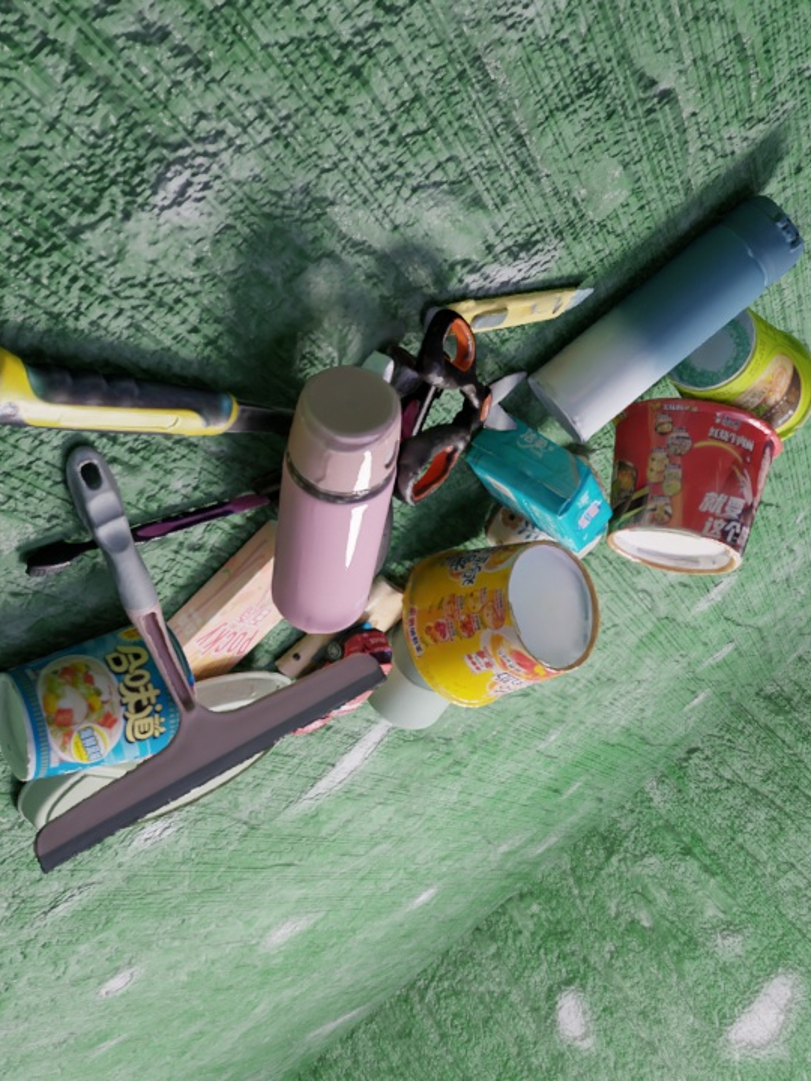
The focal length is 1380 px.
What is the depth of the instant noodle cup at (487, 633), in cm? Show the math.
Edges: (401, 623), (599, 623)
Physical size across the line of sight ≈ 16.2 cm
Apparent size = 599 − 401 = 198 px
Depth = focal length × physical size ÷ apparent size = 1380 × 16.2 ÷ 198 = 112.9 cm
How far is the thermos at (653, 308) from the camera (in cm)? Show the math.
Edges: (551, 415), (787, 216)
Physical size across the line of sight ≈ 22.6 cm
Apparent size = √((787 − 551)² + (415 − 216)²) = 309 px
Depth = focal length × physical size ÷ apparent size = 1380 × 22.6 ÷ 309 = 100.9 cm
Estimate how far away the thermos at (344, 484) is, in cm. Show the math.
Edges: (353, 367), (318, 633)
Physical size across the line of sight ≈ 16.2 cm
Apparent size = √((353 − 318)² + (633 − 367)²) = 268 px
Depth = focal length × physical size ÷ apparent size = 1380 × 16.2 ÷ 268 = 83.4 cm
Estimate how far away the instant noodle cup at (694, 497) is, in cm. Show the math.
Edges: (694, 399), (694, 574)
Physical size across the line of sight ≈ 14.2 cm
Apparent size = 574 − 399 = 175 px
Depth = focal length × physical size ÷ apparent size = 1380 × 14.2 ÷ 175 = 112.0 cm
